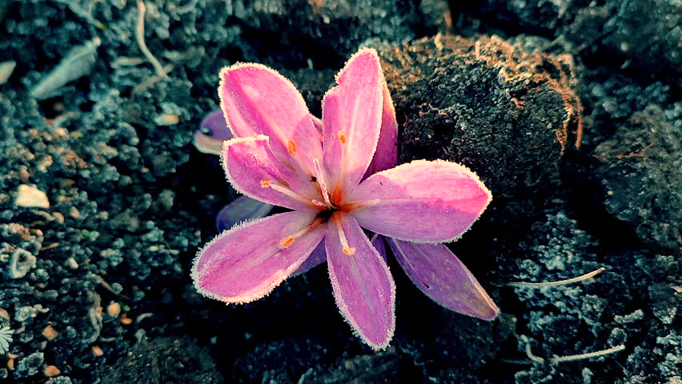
6 centimetres — is the stamen at (x=282, y=190) closer than that to the camera?
Answer: no
Find out if the pink flower at (x=338, y=200) is farther than 4 centimetres from the camera
Answer: yes
What's the depth to the thin root at (x=556, y=282)? (Unit: centimeters) Number only.
Answer: 10.0
Checking: how far is pixel (x=174, y=18) from my camera right now? (Unit: centimeters) Number only.
Answer: 12.1
What depth would a depth sensor at the camera report for the purple petal at (x=352, y=121)? (Unit: centimeters) Number only.
Answer: 9.1
Between the thin root at (x=556, y=282) and the stamen at (x=282, y=190), what's the distance? (Unit: centimeters) Number only.
Answer: 5.0
distance camera pixel (x=239, y=82)
(Unit: centimeters) Number only.
Answer: 9.1
how far away is pixel (x=676, y=22) from the camera in this shot
(Unit: centimeters) Number only.
Answer: 10.5
